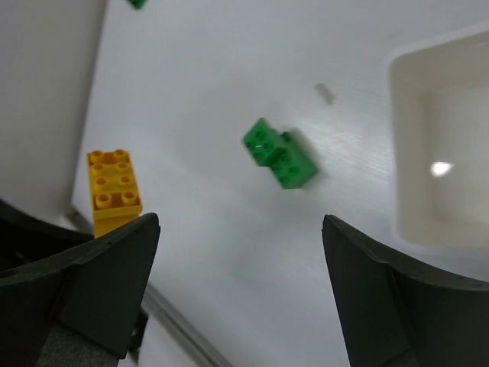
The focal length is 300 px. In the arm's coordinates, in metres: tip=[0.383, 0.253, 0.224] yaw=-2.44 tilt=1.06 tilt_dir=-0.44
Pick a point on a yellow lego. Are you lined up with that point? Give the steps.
Yellow lego: pixel (114, 194)
Going straight down, the gripper lands at: (364, 207)
Offset right in the image ~ -0.070 m
Offset up in the image ~ 0.013 m
Image right, in the arm's axes = (cos(yaw), sin(yaw)) = (cos(-2.44), sin(-2.44)) = (-0.764, -0.645)
Image up, in the arm's axes = (-sin(yaw), cos(yaw)) = (0.645, -0.764)
Move = offset right * image right + offset up * image up = -0.070 * (-0.764, -0.645) + 0.013 * (0.645, -0.764) = (0.062, 0.035) m
New position = tip + move = (0.383, 0.253) + (0.062, 0.035) = (0.445, 0.288) m
Distance to move = sqrt(0.062**2 + 0.035**2) = 0.071 m
Lined up (within 0.02 m)? 0.071 >= 0.02, so no
